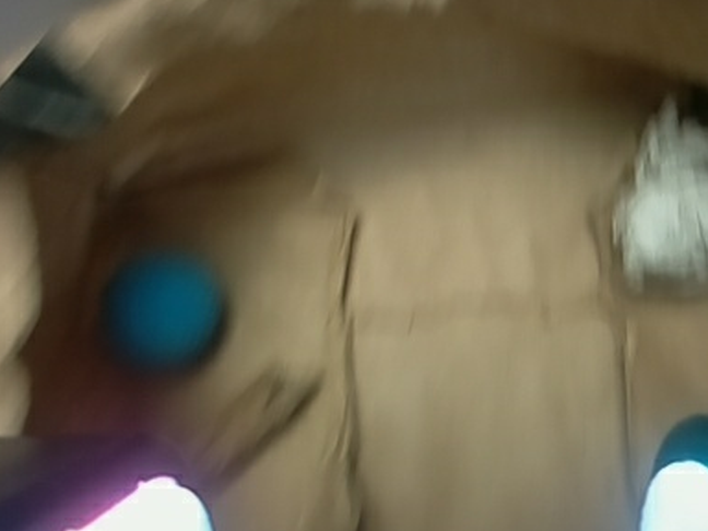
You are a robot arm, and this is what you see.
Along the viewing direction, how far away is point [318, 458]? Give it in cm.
22.2
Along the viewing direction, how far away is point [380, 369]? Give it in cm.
22.7
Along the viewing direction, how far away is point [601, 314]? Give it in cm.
22.0
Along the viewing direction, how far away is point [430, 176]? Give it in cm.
23.5
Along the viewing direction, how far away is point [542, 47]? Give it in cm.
21.0
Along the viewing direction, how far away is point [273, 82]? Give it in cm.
21.6
